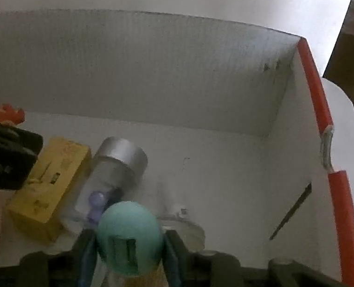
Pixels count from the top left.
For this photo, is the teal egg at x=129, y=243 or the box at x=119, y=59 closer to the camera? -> The teal egg, it seems.
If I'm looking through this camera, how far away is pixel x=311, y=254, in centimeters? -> I'd say 16.4 centimeters.
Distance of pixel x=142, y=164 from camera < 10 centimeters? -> no
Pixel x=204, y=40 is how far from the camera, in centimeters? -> It's about 24.1 centimeters away.
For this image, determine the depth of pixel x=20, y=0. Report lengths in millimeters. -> It's roughly 1032 millimeters from the lens.
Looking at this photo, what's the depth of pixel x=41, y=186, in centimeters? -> Pixel x=41, y=186 sits about 22.1 centimeters away.
